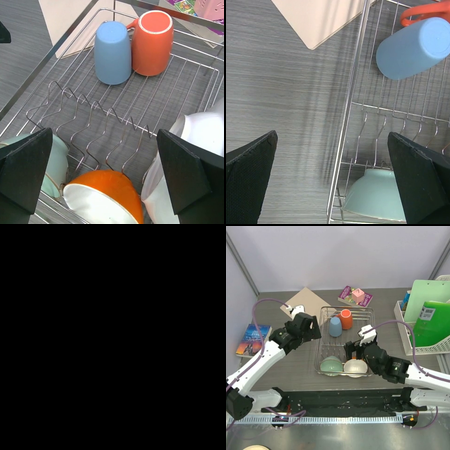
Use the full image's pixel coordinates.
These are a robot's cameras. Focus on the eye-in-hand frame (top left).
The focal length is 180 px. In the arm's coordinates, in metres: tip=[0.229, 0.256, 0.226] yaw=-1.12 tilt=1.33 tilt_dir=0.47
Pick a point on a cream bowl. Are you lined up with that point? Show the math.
Cream bowl: pixel (158, 198)
Spot straight below the gripper: (117, 171)
Offset right in the image ≈ 0.047 m
Offset up in the image ≈ -0.047 m
Image right, in the arm's axes = (cos(yaw), sin(yaw)) = (cos(-1.12), sin(-1.12)) = (0.436, -0.900)
Image up, in the arm's axes = (-sin(yaw), cos(yaw)) = (0.900, 0.436)
Move = offset right * image right + offset up * image up = 0.047 * (0.436, -0.900) + (-0.047) * (0.900, 0.436) = (-0.022, -0.063) m
New position = tip + move = (0.229, 0.256) + (-0.022, -0.063) = (0.207, 0.193) m
Distance to move = sqrt((-0.022)^2 + (-0.063)^2) = 0.067 m
Lined up (within 0.02 m)? 0.067 >= 0.02, so no
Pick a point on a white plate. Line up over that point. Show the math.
White plate: pixel (218, 135)
Spot straight below the gripper: (117, 171)
Offset right in the image ≈ 0.100 m
Offset up in the image ≈ 0.002 m
Image right, in the arm's axes = (cos(yaw), sin(yaw)) = (cos(-1.12), sin(-1.12)) = (0.436, -0.900)
Image up, in the arm's axes = (-sin(yaw), cos(yaw)) = (0.900, 0.436)
Move = offset right * image right + offset up * image up = 0.100 * (0.436, -0.900) + 0.002 * (0.900, 0.436) = (0.045, -0.089) m
New position = tip + move = (0.229, 0.256) + (0.045, -0.089) = (0.274, 0.167) m
Distance to move = sqrt(0.045^2 + (-0.089)^2) = 0.100 m
Lined up before moving (within 0.02 m)? 0.100 >= 0.02, so no
